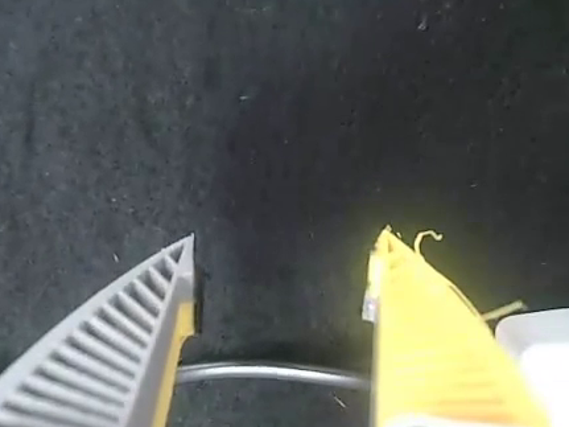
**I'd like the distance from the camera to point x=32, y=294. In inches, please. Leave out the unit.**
5.6

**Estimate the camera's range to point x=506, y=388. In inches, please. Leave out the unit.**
3.4

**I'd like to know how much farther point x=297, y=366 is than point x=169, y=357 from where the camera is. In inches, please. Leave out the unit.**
1.7

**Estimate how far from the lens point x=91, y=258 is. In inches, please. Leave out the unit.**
5.6

